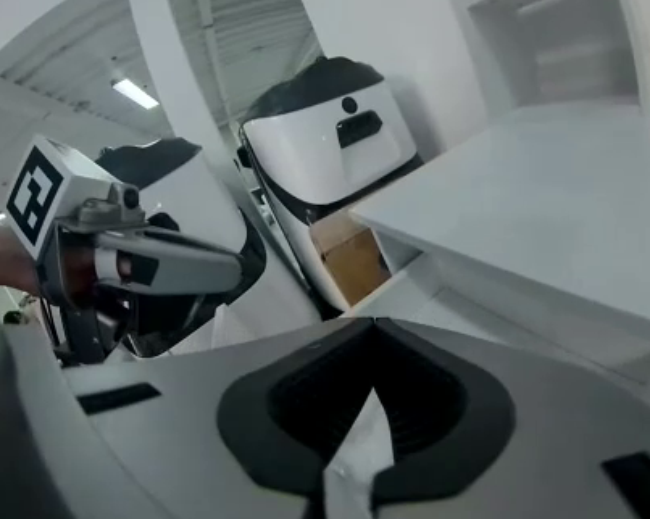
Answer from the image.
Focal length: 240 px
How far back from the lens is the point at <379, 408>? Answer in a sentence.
From the viewpoint of this photo, the point at <379, 408> is 12.1 inches away.
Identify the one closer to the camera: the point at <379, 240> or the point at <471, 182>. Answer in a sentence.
Between the point at <379, 240> and the point at <471, 182>, the lens is nearest to the point at <471, 182>.
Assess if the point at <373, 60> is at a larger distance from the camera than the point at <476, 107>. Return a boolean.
true
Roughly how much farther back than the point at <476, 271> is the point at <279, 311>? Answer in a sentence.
Compared with the point at <476, 271>, the point at <279, 311> is farther from the lens by 26.6 inches.
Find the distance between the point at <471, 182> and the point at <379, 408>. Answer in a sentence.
The estimated distance from the point at <379, 408> to the point at <471, 182> is 12.1 inches.
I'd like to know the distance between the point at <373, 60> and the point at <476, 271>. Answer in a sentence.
In the real scene, the point at <373, 60> and the point at <476, 271> are separated by 45.2 inches, point to point.
